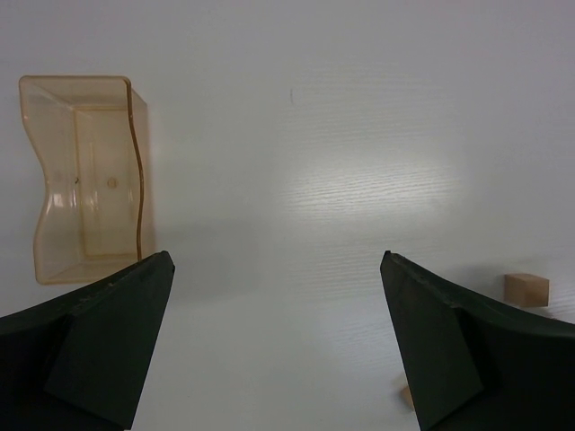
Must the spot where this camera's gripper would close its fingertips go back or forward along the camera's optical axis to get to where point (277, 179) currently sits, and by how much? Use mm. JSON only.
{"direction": "forward", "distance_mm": 201}

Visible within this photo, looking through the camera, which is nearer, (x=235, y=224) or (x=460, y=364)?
(x=460, y=364)

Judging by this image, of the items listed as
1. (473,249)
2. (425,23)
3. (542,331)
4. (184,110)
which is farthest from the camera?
(473,249)

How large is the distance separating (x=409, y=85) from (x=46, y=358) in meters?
0.376

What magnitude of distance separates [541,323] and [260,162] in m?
0.296

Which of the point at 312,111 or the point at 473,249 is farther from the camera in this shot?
the point at 473,249

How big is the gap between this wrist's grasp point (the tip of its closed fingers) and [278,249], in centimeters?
20.7

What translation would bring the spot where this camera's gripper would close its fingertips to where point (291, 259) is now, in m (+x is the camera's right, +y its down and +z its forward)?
(0.007, 0.026, 0.209)

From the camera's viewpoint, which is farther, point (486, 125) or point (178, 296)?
point (486, 125)

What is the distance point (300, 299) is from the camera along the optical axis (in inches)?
14.27

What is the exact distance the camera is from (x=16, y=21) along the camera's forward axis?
308 millimetres

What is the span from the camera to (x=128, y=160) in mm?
326

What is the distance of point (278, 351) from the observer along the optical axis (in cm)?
36.3

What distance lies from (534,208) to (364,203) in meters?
0.201

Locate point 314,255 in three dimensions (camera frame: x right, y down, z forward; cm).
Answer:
(2.4, 4.1, 36.1)

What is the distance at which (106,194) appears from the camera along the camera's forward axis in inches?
12.81

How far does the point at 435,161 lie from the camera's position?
0.373 meters

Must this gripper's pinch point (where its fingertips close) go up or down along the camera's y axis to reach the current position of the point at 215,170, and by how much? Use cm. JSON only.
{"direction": "up", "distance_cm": 6.3}

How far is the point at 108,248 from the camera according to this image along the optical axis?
1.081ft

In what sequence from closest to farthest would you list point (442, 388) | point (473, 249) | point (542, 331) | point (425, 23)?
point (542, 331), point (442, 388), point (425, 23), point (473, 249)

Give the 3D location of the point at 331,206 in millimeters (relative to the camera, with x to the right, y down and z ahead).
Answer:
(42, -9, 360)

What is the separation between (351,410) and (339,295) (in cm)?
13.0

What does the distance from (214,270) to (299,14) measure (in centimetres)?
26.5

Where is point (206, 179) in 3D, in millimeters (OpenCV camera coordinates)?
(-82, -36, 341)

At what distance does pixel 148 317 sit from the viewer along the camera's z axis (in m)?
0.124

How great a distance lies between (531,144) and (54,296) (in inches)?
20.38

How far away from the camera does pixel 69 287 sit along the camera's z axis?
0.327 metres
